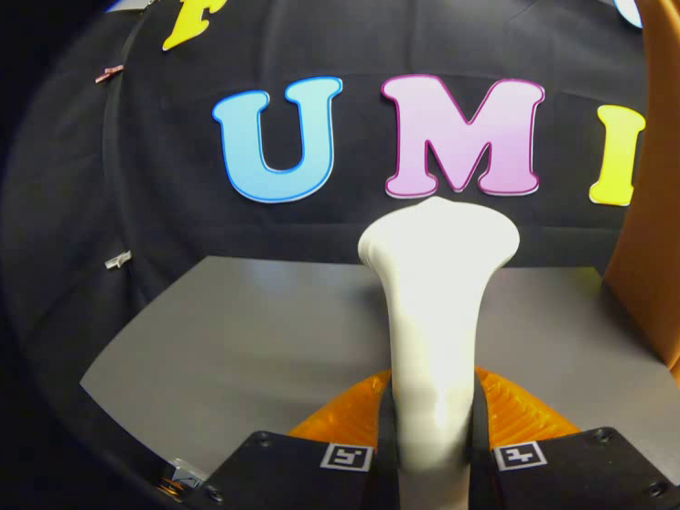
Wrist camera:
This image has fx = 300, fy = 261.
real distance the spot at pixel column 264, row 147 to the spot at pixel column 646, row 77 (centimeters) = 105
true distance the spot at pixel column 498, row 61 to the spot at pixel column 501, row 167 (centimeters) = 29
the spot at pixel column 498, row 61 camera distance (centimeters) = 46
excess range of the spot at pixel column 264, row 147 relative to the spot at pixel column 333, row 417 (centimeters) = 56
the spot at pixel column 391, row 205 observed depth (centimeters) = 66
the spot at pixel column 646, row 77 depth (centimeters) = 32
the spot at pixel column 501, row 167 depth (from camera) (centimeters) = 56
the spot at pixel column 607, row 381 depth (centimeters) = 14
